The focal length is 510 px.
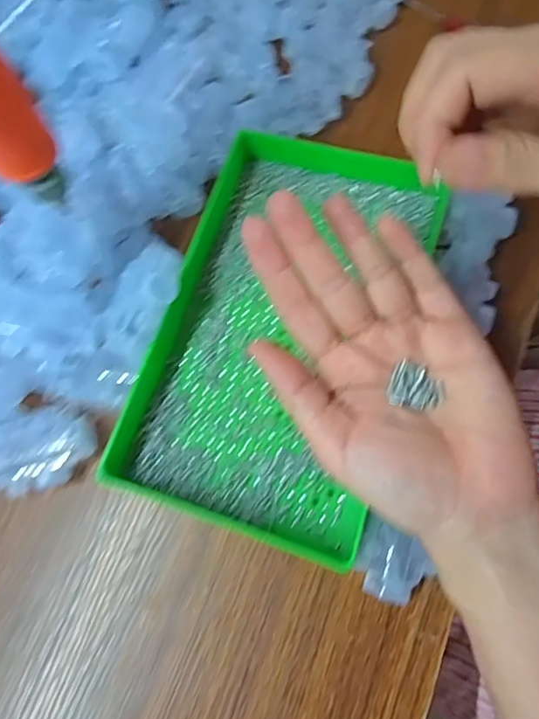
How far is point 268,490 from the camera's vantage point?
306mm

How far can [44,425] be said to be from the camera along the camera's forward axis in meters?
0.32

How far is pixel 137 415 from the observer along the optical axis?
1.027ft

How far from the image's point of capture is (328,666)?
29.1 cm

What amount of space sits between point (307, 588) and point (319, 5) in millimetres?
417

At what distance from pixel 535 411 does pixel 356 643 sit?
0.22 m

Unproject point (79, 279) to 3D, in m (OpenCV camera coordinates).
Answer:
(-0.116, -0.051, 0.315)

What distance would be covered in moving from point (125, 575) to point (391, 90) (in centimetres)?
39.2

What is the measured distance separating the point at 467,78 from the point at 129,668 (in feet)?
1.10

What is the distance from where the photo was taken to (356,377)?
22.6cm

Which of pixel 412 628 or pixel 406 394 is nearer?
pixel 406 394

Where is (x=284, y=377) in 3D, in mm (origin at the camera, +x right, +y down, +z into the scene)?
(7, 7, 223)

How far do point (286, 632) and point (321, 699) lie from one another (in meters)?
0.04

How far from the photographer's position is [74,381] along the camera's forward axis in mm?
324

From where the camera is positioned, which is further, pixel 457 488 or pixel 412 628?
pixel 412 628

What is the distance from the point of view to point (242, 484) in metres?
0.31

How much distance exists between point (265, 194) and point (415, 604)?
0.27 metres

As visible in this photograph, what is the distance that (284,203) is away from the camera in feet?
0.69

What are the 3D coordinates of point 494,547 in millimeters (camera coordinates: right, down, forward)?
(87, 72, 203)

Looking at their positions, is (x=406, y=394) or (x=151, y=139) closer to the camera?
(x=406, y=394)

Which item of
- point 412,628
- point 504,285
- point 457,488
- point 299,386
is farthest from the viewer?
point 504,285

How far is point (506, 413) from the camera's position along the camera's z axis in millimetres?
207

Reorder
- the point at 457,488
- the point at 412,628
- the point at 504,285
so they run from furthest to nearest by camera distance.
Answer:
the point at 504,285 > the point at 412,628 > the point at 457,488
